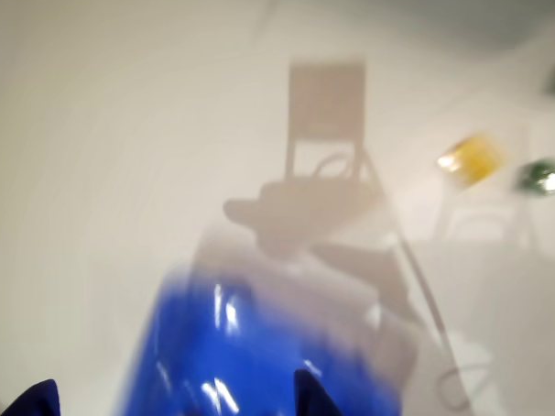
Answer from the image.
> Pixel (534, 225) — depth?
about 18.8 centimeters
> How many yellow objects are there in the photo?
There is one yellow object.
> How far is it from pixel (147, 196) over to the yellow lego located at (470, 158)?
about 22.4 centimeters
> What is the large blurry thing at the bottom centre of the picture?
A shiny blue object
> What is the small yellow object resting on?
A pale, whitish surface
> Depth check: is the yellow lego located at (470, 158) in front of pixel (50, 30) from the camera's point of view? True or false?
true
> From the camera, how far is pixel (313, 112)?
about 21.7 centimeters
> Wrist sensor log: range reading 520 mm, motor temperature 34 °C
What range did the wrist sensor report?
The wrist sensor reported a range of 520 mm.
